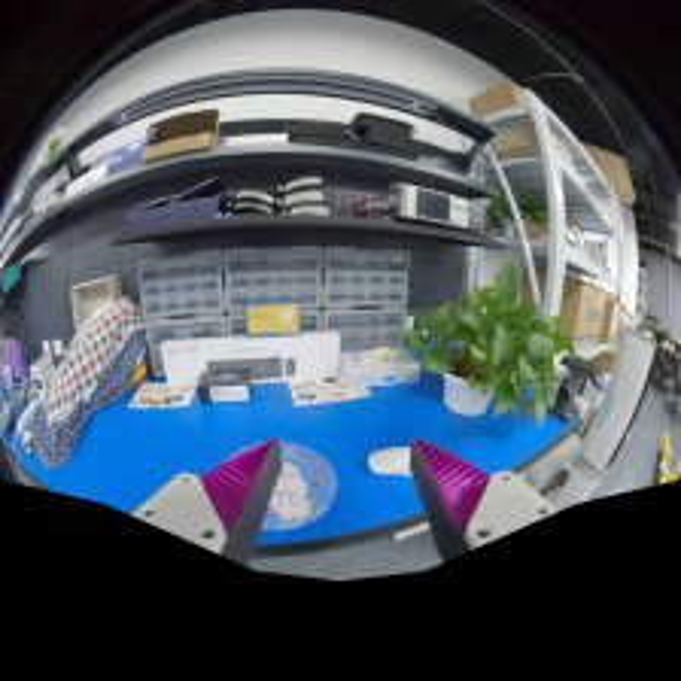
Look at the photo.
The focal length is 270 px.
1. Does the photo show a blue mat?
yes
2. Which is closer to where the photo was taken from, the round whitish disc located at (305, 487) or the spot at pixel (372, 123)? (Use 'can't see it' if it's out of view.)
round whitish disc located at (305, 487)
